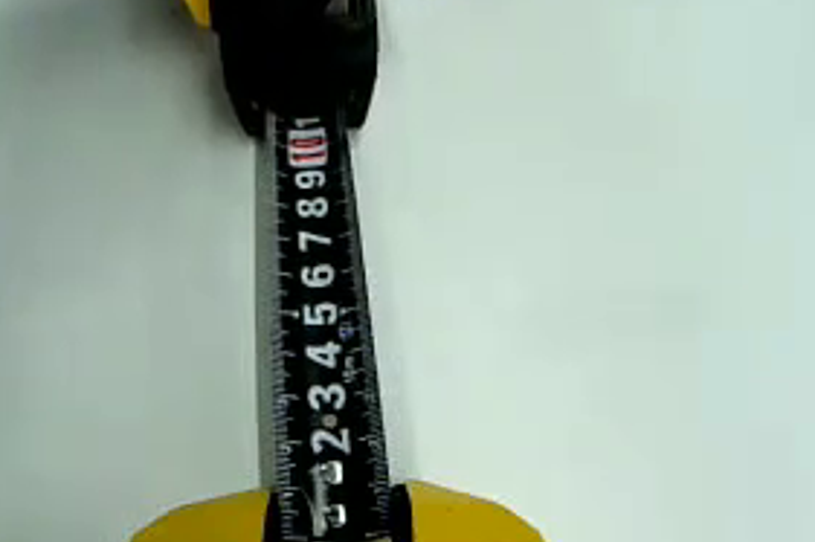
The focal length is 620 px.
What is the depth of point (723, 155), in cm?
18.2
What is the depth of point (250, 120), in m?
0.18
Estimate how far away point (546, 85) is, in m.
0.20
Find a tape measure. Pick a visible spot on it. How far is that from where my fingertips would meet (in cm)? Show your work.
Where the fingertips would meet: pixel (356, 468), depth ~ 12.5 cm
Tape measure: pixel (326, 404), depth ~ 12.7 cm
Ahead = object depth - fingertip depth = 12.7 - 12.5 = 0.2 cm
Right of the fingertips ~ -0.7 cm
Down from the fingertips ~ -1.5 cm
Straight-line distance = sqrt(ahead**2 + right**2 + down**2) = sqrt(0.2**2 + (-0.7)**2 + (-1.5)**2) = 1.7 cm
